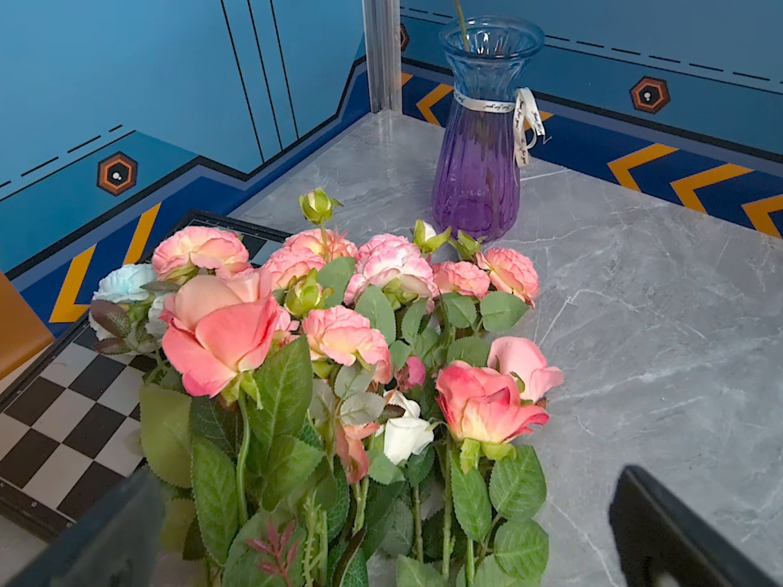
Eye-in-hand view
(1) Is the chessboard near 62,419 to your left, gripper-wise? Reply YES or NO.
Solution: YES
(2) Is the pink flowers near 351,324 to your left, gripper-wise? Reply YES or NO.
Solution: YES
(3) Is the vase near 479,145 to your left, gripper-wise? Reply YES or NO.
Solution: NO
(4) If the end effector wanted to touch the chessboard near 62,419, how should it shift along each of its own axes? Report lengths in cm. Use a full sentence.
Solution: The gripper should go 27.1 centimeters left, 21.7 centimeters down and 21.5 centimeters forward.
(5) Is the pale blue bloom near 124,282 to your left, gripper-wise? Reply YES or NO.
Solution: YES
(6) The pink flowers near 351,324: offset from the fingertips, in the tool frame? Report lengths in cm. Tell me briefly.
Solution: Move 2.6 centimeters left, 10.9 centimeters down and 19.2 centimeters forward.
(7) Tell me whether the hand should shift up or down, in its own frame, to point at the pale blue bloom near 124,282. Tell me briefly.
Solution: Shift down.
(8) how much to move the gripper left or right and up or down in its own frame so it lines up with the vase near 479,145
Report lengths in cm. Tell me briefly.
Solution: Move the gripper 9.4 centimeters right and 5.9 centimeters down.
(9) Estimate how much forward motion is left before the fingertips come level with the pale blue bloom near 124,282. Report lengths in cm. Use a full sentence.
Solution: The approach-axis offset between the TCP and the pale blue bloom near 124,282 is 28.1 centimeters.
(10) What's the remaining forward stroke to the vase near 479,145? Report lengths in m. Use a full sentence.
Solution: In the gripper's forward direction, the gap from the tips to the vase near 479,145 measures 0.412 meters.
